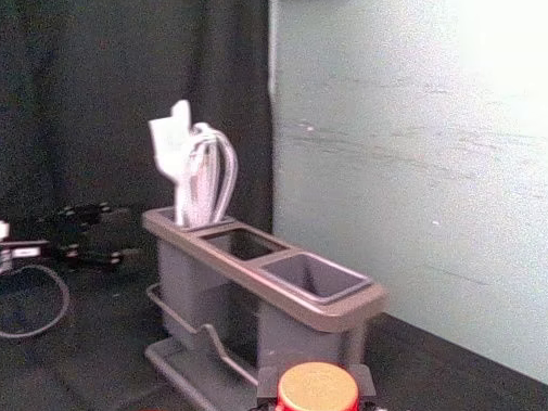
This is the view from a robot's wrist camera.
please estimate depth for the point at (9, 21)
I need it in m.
0.747
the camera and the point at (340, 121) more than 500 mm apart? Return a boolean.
true
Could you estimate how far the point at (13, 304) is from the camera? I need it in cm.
52.1
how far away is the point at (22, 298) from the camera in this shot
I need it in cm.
53.5
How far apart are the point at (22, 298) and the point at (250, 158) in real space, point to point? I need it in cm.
59.3
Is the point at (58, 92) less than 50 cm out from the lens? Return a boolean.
false
